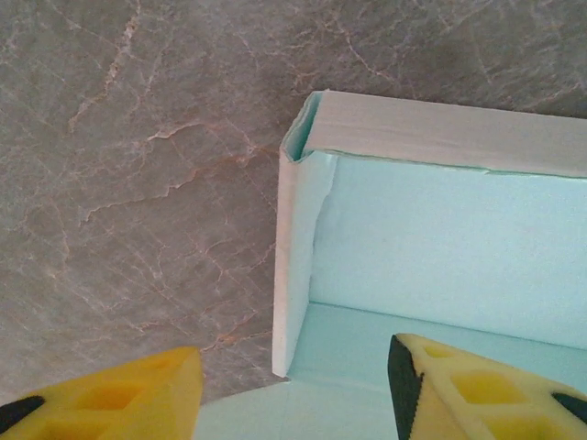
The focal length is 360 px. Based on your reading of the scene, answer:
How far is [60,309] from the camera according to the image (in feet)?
0.752

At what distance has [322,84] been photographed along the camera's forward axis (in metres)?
0.112

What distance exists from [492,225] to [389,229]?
0.119ft

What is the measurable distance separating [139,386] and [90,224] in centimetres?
12.9

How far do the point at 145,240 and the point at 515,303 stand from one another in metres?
0.168

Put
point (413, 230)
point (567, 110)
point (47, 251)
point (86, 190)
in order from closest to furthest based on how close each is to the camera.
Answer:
1. point (567, 110)
2. point (413, 230)
3. point (86, 190)
4. point (47, 251)

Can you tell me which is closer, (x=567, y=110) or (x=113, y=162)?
(x=567, y=110)

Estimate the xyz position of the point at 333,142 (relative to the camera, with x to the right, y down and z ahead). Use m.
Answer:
(0.010, -0.018, 0.083)

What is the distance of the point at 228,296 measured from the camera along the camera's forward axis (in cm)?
18.6

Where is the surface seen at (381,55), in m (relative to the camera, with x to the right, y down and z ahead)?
(0.027, -0.048, 0.104)

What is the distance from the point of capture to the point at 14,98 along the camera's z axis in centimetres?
13.8

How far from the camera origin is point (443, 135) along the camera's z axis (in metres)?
0.087

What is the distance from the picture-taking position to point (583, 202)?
0.390ft

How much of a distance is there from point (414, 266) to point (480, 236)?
28mm

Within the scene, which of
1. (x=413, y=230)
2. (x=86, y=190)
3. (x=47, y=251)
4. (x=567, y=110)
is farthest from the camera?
(x=47, y=251)

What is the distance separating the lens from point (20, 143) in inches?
5.94

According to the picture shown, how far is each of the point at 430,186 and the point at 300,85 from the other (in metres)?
0.057

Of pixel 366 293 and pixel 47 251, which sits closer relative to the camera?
pixel 366 293

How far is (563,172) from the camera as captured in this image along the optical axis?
7.4 cm

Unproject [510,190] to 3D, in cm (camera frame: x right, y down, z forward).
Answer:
(7.5, -1.0, 12.1)

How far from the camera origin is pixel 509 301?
15.1 centimetres

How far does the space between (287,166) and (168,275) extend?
126mm

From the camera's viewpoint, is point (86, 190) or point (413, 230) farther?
point (86, 190)
